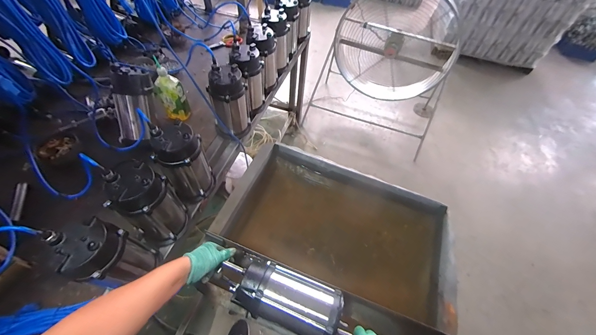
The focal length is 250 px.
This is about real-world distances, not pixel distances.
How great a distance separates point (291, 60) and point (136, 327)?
124.4 centimetres

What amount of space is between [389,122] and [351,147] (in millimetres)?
460

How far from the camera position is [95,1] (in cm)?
70.6

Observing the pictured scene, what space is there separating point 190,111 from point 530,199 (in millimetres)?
2263

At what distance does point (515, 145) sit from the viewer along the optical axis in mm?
2136

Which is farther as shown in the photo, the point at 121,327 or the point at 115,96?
the point at 115,96

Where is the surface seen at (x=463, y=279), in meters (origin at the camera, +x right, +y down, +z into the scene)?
(0.962, 0.656, 1.463)

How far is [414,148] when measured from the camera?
6.336ft

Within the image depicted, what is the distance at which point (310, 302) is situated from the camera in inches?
23.24

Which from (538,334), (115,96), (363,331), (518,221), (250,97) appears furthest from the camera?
(518,221)

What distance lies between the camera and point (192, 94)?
3.774 ft

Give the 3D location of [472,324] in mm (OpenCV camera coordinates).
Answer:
(1013, 907, 1455)

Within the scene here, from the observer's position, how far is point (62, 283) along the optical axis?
26.39 inches

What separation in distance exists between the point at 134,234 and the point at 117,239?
0.247 metres

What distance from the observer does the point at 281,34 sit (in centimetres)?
111.7

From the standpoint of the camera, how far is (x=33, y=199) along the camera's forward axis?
813 millimetres

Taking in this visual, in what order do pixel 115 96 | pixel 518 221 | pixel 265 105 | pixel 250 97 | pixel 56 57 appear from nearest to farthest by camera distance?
1. pixel 56 57
2. pixel 115 96
3. pixel 250 97
4. pixel 265 105
5. pixel 518 221

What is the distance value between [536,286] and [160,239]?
201.5 cm

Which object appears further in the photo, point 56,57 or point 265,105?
point 265,105

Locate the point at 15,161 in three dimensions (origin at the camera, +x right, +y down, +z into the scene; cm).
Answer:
(-98.3, -2.0, 87.4)

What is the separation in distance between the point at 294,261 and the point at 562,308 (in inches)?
59.46

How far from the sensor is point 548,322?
1340mm

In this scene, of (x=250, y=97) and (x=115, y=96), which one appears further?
(x=250, y=97)
